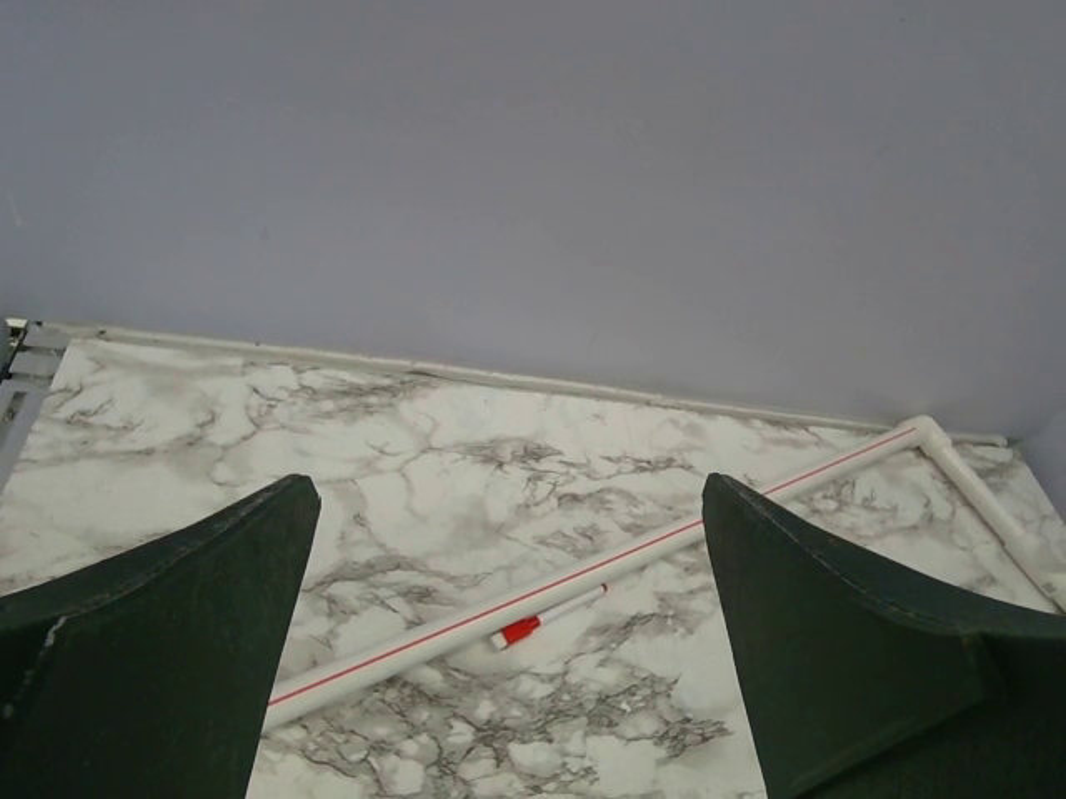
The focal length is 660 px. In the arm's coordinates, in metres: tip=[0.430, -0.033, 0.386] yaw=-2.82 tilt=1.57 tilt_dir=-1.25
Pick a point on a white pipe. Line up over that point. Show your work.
White pipe: pixel (327, 683)
Spot straight below the gripper: (349, 786)
Error right in the picture ~ -0.027 m
Error up in the picture ~ 0.055 m
Picture right, in the arm's axes = (cos(yaw), sin(yaw)) = (cos(-2.82), sin(-2.82)) = (-0.949, -0.316)
Picture up, in the arm's axes = (-sin(yaw), cos(yaw)) = (0.316, -0.949)
Move = error right * picture right + error up * picture up = -0.027 * (-0.949, -0.316) + 0.055 * (0.316, -0.949) = (0.043, -0.044) m
Target = tip + move = (0.430, -0.033) + (0.043, -0.044) = (0.473, -0.077) m
Length of the move = sqrt(0.043**2 + (-0.044)**2) = 0.062 m
Lined up before moving (within 0.02 m)? 0.062 >= 0.02, so no
